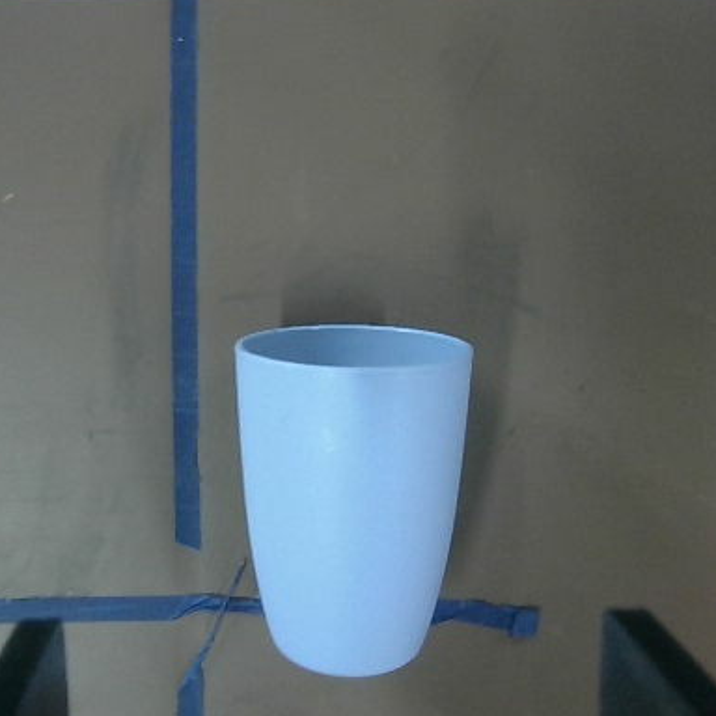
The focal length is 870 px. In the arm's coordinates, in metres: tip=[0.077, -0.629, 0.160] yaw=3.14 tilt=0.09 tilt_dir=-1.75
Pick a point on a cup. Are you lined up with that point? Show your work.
Cup: pixel (353, 411)
Spot straight below the gripper: (299, 504)
Offset right in the image ~ 0.016 m
Offset up in the image ~ 0.030 m
Image right, in the arm's axes = (cos(yaw), sin(yaw)) = (cos(3.14), sin(3.14)) = (-1.000, 0.002)
Image up, in the arm's axes = (-sin(yaw), cos(yaw)) = (-0.002, -1.000)
Move = offset right * image right + offset up * image up = 0.016 * (-1.000, 0.002) + 0.030 * (-0.002, -1.000) = (-0.016, -0.030) m
Goal = tip + move = (0.077, -0.629) + (-0.016, -0.030) = (0.061, -0.659) m
Length of the move = sqrt((-0.016)**2 + (-0.030)**2) = 0.034 m
Lined up (within 0.02 m)? 0.034 >= 0.02, so no
